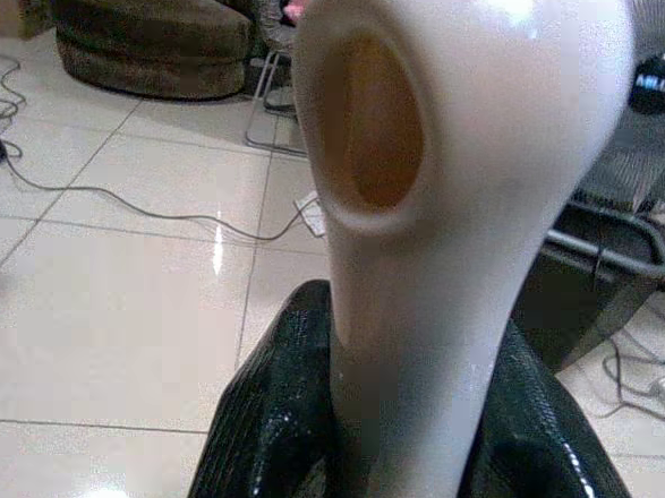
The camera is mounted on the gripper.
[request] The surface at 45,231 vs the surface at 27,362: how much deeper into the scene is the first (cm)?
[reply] 26.5 centimetres.
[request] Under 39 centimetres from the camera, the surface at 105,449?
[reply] No.
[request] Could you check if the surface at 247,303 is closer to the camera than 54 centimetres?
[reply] No.
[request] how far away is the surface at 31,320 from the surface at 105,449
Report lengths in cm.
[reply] 32.3 centimetres.
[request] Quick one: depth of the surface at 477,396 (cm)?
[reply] 5.7 centimetres.
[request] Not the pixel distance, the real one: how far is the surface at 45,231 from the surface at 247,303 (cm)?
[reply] 51.3 centimetres.
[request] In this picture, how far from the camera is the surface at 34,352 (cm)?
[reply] 84.9 centimetres.
